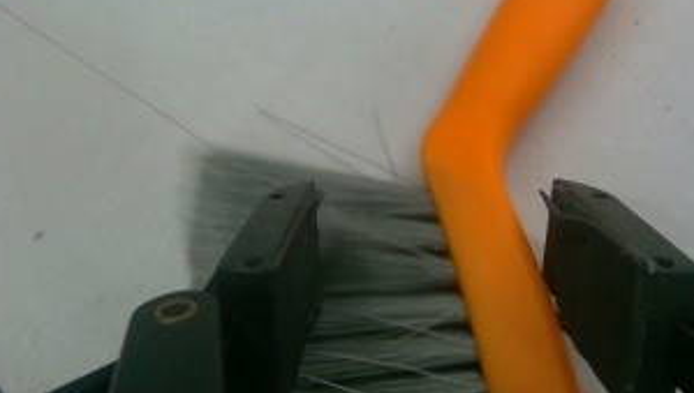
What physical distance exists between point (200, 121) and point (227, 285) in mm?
91

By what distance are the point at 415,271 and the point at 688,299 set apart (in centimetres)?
4.8

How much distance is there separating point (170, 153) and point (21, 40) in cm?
8.0

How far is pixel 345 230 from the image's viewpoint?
0.109 metres

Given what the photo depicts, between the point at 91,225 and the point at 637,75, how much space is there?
15.4cm

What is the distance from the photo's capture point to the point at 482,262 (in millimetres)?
93

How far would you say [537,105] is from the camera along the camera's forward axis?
0.427 ft

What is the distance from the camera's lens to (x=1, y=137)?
16.4cm

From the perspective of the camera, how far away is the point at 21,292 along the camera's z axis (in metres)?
0.140

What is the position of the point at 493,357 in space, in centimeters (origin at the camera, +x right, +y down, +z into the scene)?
(2.6, 2.8, 8.7)

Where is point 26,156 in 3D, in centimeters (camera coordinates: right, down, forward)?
(-9.6, -1.2, 15.9)

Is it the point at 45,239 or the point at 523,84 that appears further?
the point at 45,239

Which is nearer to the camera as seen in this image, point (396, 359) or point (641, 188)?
point (396, 359)

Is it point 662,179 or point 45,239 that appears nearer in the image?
point 662,179

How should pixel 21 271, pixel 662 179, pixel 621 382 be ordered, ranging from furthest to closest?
pixel 21 271 > pixel 662 179 > pixel 621 382

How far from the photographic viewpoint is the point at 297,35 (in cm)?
15.7

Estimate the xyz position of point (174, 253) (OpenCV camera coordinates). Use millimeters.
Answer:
(-45, 15, 136)

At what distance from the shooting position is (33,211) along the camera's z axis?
0.150 m

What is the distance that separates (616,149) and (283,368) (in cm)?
9.8

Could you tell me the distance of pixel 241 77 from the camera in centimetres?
15.4

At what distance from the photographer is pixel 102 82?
6.49 inches

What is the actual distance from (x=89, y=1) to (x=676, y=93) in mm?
189

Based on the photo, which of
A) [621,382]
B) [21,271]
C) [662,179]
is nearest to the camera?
[621,382]
